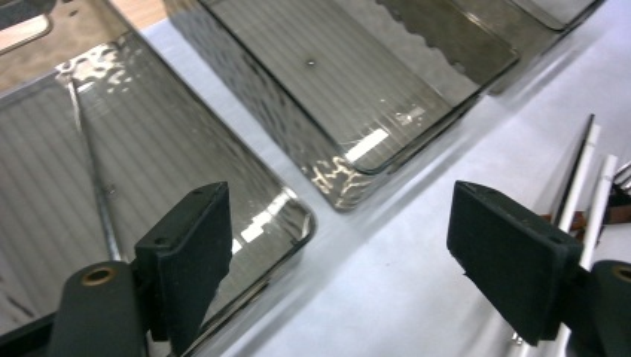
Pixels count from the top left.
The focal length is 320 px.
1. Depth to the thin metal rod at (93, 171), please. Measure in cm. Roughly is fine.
I'd estimate 24 centimeters.
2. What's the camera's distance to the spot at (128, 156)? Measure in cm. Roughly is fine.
Maybe 24 centimeters.
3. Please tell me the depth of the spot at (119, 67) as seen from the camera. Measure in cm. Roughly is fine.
28 centimeters.
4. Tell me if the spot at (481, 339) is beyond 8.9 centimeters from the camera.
yes
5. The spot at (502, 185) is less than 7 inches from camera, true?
no
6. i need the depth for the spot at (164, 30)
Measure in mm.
300 millimeters, roughly.
